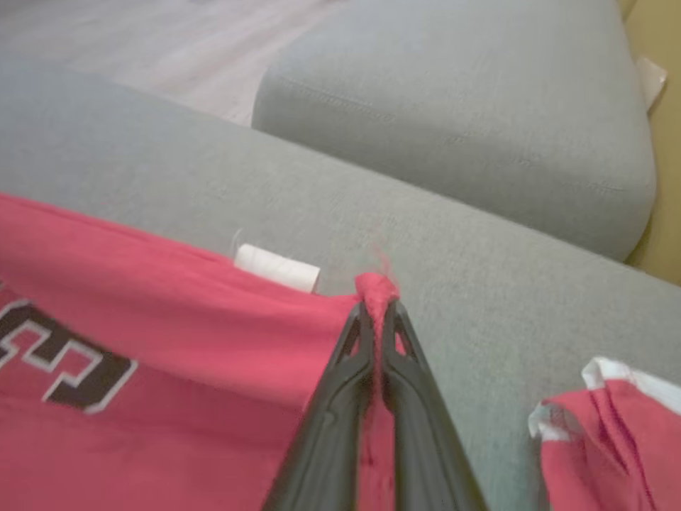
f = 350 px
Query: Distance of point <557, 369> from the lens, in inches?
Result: Its depth is about 7.2 inches.
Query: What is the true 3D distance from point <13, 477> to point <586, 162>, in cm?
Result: About 52.9 centimeters apart.
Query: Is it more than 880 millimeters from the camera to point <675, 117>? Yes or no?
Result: no
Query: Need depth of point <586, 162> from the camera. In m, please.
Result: Roughly 0.393 meters.
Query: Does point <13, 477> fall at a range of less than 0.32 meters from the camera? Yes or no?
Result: yes
